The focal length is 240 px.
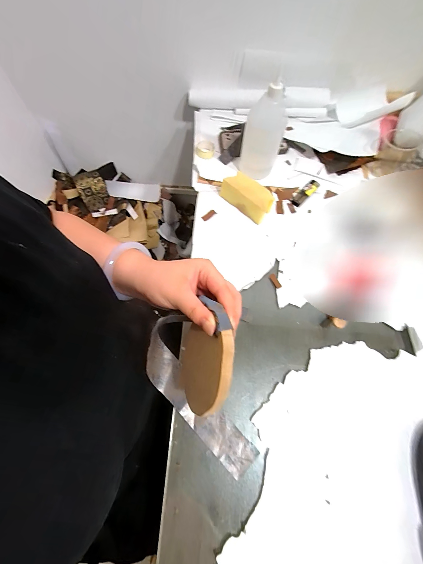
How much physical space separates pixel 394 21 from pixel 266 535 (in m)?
0.869

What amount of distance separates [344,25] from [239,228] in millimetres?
405

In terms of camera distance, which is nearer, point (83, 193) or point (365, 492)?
point (365, 492)

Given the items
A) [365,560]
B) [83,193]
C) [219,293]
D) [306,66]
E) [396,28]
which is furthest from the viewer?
[83,193]

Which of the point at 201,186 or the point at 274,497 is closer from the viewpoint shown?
the point at 274,497

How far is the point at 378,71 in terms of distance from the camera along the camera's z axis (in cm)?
58.4

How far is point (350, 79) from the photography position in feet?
2.035

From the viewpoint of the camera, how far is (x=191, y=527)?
309mm

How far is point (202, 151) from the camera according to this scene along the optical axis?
1.848 feet

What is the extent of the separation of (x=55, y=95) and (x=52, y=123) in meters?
0.084

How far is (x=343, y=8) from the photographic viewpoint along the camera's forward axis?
377 mm

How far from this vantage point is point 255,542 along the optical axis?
30.3cm

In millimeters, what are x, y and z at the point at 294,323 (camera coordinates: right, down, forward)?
(145, 73, 415)

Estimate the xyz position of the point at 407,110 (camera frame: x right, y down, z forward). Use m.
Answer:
(0.459, -0.401, 0.552)

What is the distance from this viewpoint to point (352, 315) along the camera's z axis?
1.377ft

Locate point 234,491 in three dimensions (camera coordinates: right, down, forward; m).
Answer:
(0.032, 0.288, 0.324)

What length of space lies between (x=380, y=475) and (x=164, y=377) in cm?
33.8

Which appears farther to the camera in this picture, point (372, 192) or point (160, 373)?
point (372, 192)

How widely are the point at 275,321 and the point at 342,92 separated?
2.286ft

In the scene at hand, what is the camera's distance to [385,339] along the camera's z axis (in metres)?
0.405

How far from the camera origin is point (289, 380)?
0.378 m

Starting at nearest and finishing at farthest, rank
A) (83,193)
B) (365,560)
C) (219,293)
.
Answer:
(219,293) < (365,560) < (83,193)

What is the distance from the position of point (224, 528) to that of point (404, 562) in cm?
22.4
